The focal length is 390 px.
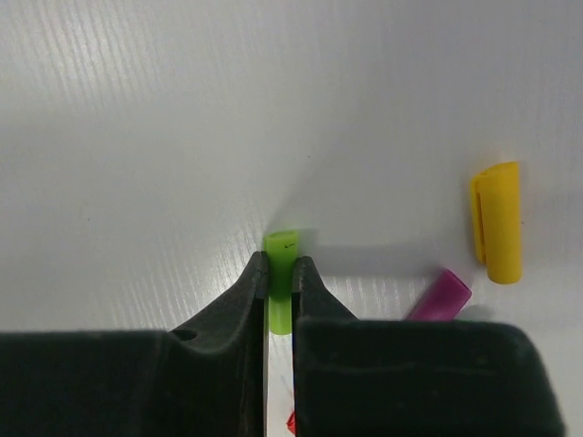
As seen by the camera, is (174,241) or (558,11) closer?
(558,11)

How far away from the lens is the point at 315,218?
143 millimetres

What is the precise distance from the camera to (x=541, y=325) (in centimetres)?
14.4

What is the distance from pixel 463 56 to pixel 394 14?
0.025 meters

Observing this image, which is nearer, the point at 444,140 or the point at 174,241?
the point at 444,140

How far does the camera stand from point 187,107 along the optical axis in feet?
0.448

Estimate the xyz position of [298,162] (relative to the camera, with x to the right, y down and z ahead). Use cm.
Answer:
(0.3, -2.0, 13.7)

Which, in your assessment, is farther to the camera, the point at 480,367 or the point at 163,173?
the point at 163,173

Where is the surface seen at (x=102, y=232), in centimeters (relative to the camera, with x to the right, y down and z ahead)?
(-7.6, 0.6, 15.9)

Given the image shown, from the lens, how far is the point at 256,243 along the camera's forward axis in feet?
0.492

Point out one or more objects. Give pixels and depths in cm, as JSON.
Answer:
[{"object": "yellow cap", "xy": [502, 221], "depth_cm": 12.6}, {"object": "purple cap", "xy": [440, 297], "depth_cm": 13.9}, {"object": "green cap", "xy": [280, 246], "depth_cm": 14.3}]

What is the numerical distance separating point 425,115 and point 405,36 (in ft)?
0.083

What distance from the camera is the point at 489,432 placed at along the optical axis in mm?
28

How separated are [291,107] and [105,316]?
12.2 centimetres

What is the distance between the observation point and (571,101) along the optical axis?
0.118 metres

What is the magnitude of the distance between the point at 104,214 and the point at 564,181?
0.551 feet

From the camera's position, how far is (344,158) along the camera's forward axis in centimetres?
13.4

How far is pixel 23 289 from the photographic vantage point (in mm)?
175
